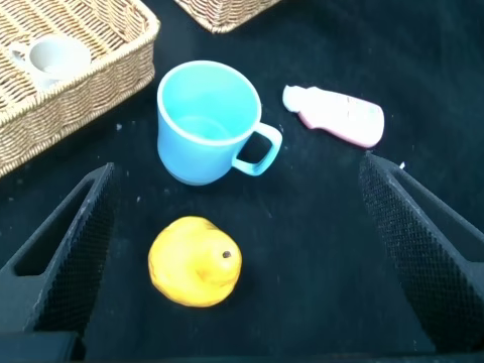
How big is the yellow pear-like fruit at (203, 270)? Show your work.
Physical size ≈ 7.0 cm
Edge pixels: (157, 236), (231, 291)
Size in the image = √((231 - 157)² + (291 - 236)²) = 92 px
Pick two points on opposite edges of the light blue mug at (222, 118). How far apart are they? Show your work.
Physical size ≈ 8.0 cm
Edge pixels: (158, 129), (260, 112)
Size in the image = √((260 - 158)² + (129 - 112)²) = 103 px
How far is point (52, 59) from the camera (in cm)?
30.4
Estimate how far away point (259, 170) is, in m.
0.30
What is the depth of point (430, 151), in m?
0.40
